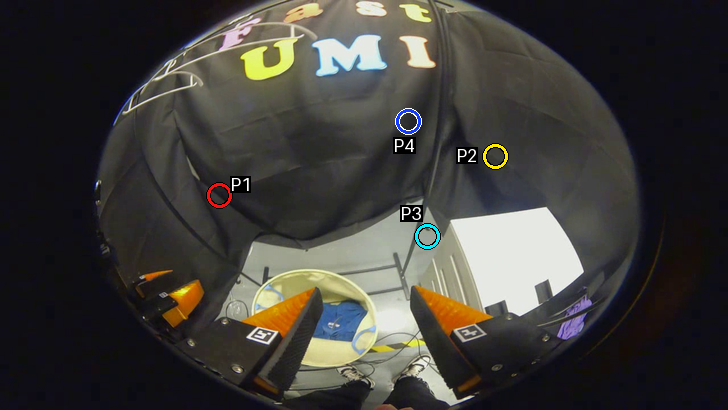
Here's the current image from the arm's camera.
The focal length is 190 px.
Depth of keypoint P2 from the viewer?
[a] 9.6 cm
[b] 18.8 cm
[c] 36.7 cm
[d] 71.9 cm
[d] 71.9 cm

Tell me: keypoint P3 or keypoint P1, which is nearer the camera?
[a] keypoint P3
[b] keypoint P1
[b] keypoint P1

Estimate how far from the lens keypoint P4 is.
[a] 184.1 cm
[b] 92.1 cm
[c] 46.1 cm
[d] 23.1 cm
[b] 92.1 cm

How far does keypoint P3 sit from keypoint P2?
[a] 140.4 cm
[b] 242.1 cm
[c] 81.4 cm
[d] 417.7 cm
[c] 81.4 cm

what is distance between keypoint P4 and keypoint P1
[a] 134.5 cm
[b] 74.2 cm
[a] 134.5 cm

